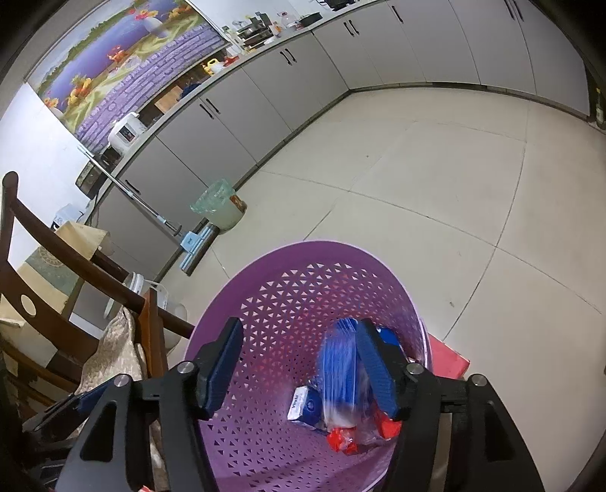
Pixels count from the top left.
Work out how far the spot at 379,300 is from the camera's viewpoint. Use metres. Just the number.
0.199
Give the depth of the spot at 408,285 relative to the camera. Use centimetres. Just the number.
55.5
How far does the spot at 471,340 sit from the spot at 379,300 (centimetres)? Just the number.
38.5
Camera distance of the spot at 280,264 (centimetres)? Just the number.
22.2
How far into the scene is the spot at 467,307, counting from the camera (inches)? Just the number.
16.9
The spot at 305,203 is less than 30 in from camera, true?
No.
